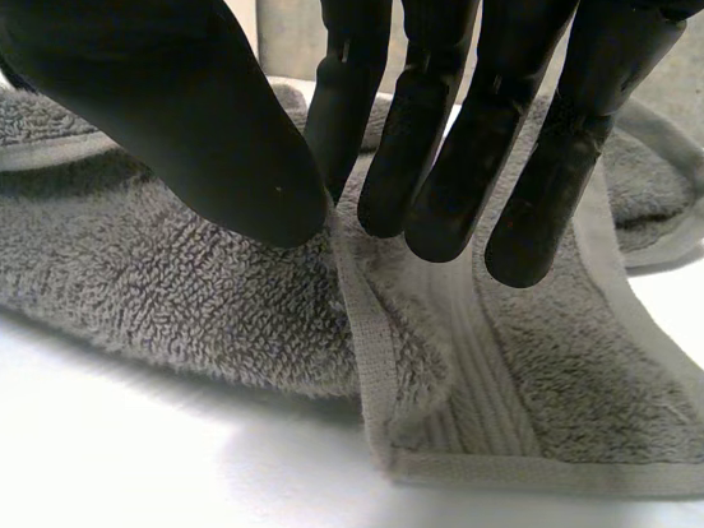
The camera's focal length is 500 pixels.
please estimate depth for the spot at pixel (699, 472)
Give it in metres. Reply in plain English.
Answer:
From the lens, the spot at pixel (699, 472) is about 0.168m away.
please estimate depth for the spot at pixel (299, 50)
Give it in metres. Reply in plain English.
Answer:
From the lens, the spot at pixel (299, 50) is about 0.855m away.
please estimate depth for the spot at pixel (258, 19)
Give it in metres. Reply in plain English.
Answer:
From the lens, the spot at pixel (258, 19) is about 0.876m away.
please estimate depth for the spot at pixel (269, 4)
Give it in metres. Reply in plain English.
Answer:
From the lens, the spot at pixel (269, 4) is about 0.863m away.
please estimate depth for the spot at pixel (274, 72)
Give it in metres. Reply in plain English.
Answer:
From the lens, the spot at pixel (274, 72) is about 0.907m away.
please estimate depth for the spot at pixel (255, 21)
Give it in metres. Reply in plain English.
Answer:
From the lens, the spot at pixel (255, 21) is about 0.870m away.
